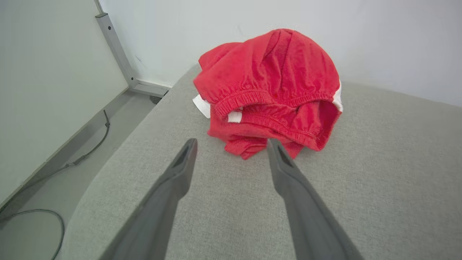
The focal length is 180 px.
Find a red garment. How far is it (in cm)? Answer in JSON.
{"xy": [274, 79], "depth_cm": 23.4}
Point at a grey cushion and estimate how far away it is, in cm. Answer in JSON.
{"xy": [379, 173], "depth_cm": 23.0}
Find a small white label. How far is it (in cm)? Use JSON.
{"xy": [235, 116], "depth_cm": 21.1}
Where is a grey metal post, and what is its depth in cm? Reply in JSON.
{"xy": [116, 51], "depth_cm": 69.2}
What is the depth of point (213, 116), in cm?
22.3
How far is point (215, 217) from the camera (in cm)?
20.8
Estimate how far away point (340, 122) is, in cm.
29.2
